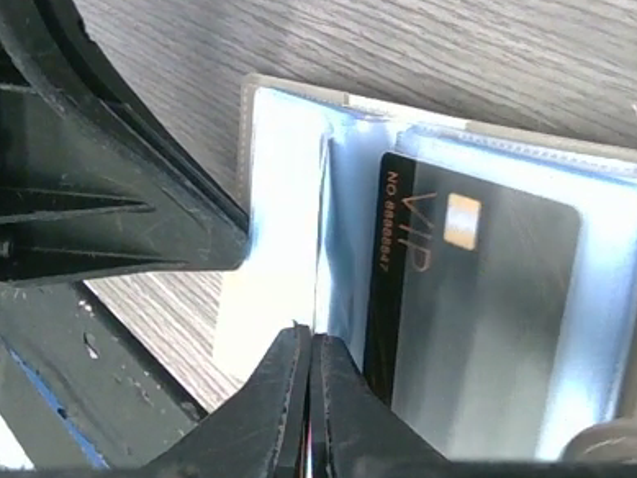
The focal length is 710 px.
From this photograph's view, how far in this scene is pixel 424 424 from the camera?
0.184 meters

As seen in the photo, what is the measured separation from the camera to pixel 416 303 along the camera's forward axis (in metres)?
0.182

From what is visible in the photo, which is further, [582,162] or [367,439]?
[582,162]

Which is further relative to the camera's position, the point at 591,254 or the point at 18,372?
the point at 18,372

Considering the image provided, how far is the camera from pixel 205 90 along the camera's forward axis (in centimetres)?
25.6

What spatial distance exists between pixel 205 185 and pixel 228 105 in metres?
0.041

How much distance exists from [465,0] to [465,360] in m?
0.092

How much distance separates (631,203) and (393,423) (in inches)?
3.17

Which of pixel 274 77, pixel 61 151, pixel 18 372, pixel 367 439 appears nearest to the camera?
pixel 367 439

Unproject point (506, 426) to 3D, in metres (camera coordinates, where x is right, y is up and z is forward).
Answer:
(0.045, -0.045, 0.167)

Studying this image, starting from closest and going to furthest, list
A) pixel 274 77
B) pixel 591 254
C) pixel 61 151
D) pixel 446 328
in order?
pixel 591 254, pixel 446 328, pixel 61 151, pixel 274 77

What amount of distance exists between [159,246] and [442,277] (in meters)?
0.092

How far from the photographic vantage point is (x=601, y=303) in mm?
149

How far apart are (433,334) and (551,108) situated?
62 millimetres

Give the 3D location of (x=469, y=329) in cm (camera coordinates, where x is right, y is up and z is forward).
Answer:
(3.7, -2.2, 17.2)

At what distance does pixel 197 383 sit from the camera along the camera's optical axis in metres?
0.270

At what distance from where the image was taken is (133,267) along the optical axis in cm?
22.1

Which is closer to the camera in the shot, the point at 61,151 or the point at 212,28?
the point at 61,151

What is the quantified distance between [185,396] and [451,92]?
16.2cm

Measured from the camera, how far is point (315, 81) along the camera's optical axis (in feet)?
0.724

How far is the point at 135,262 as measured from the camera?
0.724 ft

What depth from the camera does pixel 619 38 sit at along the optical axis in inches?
6.29

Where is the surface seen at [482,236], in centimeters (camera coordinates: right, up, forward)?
(3.9, 0.0, 16.7)
